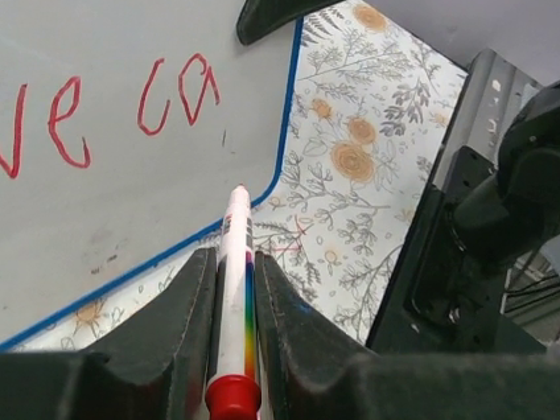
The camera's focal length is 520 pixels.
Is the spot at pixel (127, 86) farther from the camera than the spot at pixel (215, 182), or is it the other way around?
Farther: the spot at pixel (215, 182)

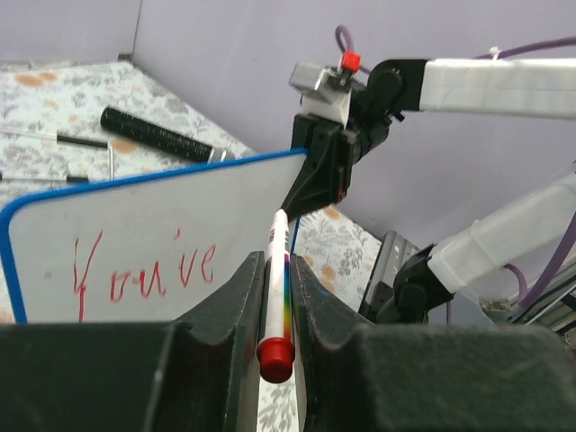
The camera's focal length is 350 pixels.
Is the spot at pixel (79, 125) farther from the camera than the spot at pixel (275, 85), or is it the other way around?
Farther: the spot at pixel (275, 85)

